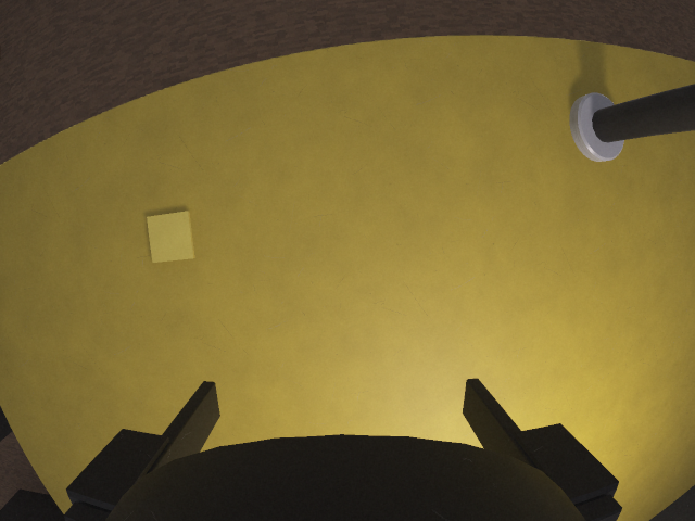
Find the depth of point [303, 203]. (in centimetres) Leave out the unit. 36.7
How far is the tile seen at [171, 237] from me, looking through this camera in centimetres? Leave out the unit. 35.7
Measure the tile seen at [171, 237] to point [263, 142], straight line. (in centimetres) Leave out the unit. 14.1
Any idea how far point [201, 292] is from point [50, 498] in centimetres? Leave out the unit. 228.9
